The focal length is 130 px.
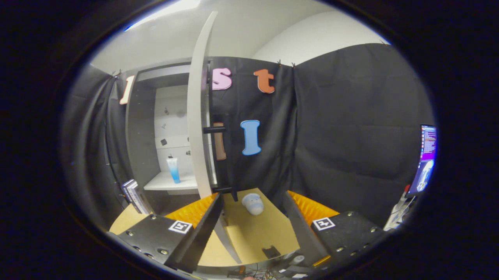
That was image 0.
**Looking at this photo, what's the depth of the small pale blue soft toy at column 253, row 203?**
Its depth is about 704 millimeters.

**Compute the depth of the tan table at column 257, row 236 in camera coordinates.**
The camera is 483 millimeters from the tan table at column 257, row 236.

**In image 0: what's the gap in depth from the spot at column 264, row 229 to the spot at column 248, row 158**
My estimate is 514 millimeters.

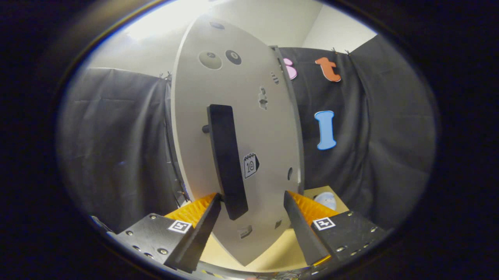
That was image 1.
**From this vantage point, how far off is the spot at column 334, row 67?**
That's 684 millimeters.

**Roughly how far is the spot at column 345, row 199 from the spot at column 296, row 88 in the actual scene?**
Around 1224 millimeters, point to point.

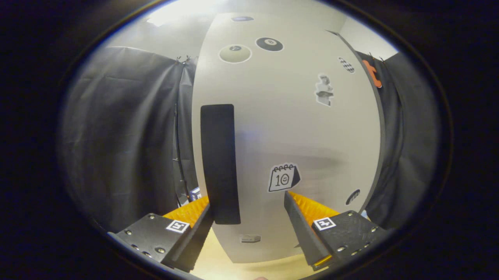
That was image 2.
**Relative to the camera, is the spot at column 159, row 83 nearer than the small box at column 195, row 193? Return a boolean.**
false

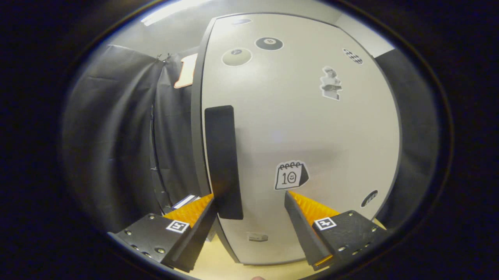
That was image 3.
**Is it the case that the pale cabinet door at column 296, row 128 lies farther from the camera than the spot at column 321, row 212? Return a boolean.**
true

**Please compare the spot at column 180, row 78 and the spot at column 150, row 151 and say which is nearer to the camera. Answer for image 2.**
It's the spot at column 150, row 151.

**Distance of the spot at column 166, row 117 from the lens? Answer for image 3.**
I'd estimate 611 millimeters.

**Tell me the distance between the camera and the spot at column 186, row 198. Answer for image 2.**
Roughly 818 millimeters.

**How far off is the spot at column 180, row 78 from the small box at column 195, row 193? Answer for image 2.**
roughly 915 millimeters

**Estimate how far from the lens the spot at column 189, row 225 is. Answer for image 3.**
It's 69 millimeters away.

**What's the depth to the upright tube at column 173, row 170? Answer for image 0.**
Close to 480 millimeters.

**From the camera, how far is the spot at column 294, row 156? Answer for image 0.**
About 1176 millimeters.

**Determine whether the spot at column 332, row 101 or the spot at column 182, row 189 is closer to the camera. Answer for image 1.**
It looks like the spot at column 332, row 101 is nearer.

